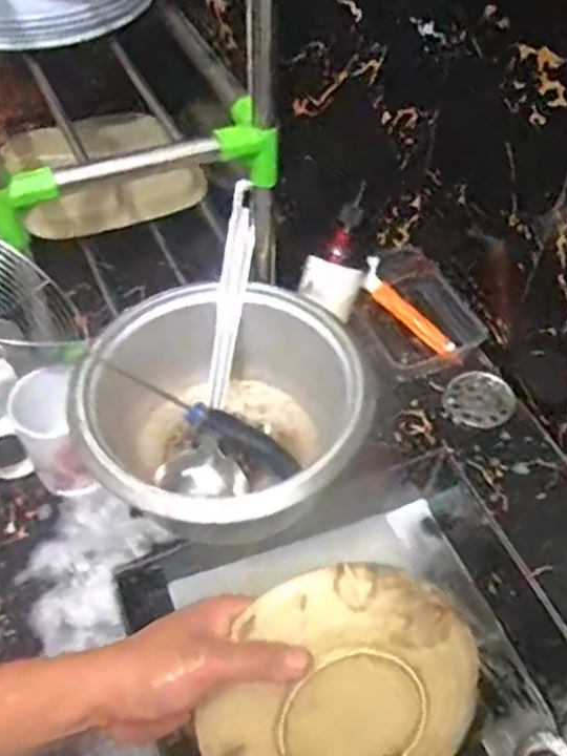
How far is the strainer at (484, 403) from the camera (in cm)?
76.7
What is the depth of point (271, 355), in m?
0.61
